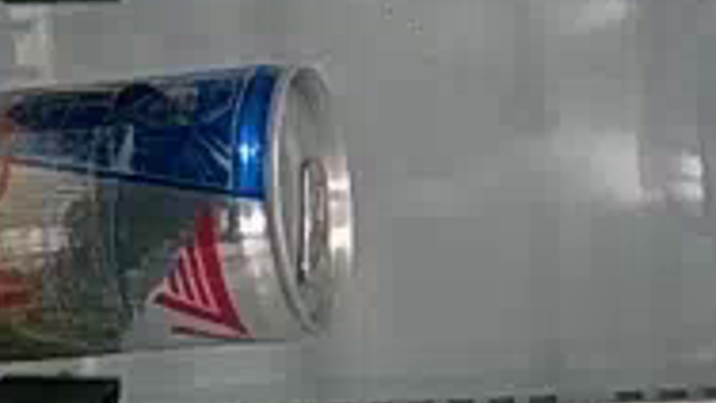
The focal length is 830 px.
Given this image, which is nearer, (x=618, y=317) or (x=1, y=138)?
(x=1, y=138)

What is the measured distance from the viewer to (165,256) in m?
0.139

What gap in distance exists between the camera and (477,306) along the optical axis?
0.305 m

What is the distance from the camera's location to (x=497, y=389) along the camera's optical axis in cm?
30.5

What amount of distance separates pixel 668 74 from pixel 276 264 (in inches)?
7.74

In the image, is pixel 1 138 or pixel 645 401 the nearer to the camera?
pixel 1 138

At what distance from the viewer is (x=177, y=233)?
13.8 cm

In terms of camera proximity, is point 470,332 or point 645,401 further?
point 470,332

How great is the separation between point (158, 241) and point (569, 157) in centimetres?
19.0

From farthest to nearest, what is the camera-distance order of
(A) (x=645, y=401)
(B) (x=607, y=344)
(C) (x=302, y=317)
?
1. (B) (x=607, y=344)
2. (A) (x=645, y=401)
3. (C) (x=302, y=317)

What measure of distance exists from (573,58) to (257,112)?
18.1cm

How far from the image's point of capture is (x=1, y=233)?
0.473 ft

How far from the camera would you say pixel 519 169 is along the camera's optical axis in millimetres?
297

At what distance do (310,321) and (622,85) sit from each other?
18.1cm

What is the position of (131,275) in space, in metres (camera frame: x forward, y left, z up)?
(0.142, 0.038, -0.012)

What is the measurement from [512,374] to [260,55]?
151 millimetres

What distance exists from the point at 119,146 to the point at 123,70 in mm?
192

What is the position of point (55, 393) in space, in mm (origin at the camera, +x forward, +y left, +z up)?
(155, 55, -35)

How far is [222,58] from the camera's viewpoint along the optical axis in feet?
1.032

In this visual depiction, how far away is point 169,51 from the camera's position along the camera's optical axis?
1.045ft

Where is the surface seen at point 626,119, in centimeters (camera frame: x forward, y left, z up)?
(28.7, -9.5, 2.9)

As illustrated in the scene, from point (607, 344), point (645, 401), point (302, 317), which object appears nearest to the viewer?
point (302, 317)

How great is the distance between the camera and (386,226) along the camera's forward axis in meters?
0.309
